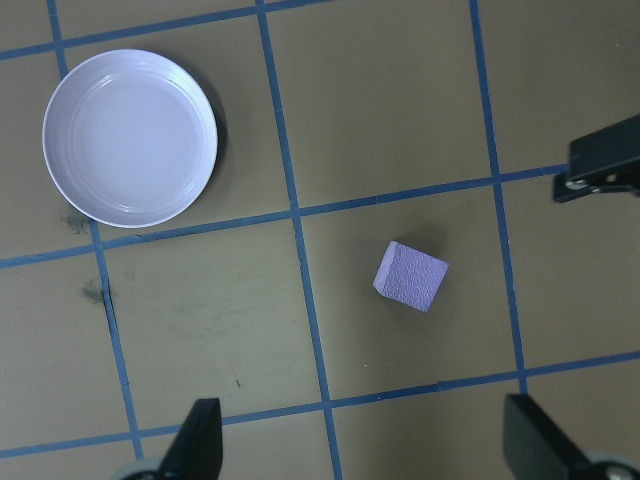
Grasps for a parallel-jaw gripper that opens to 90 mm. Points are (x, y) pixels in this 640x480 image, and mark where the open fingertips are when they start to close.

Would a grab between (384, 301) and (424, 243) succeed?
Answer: Yes

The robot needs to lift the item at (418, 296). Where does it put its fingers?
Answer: [[375, 261], [441, 286]]

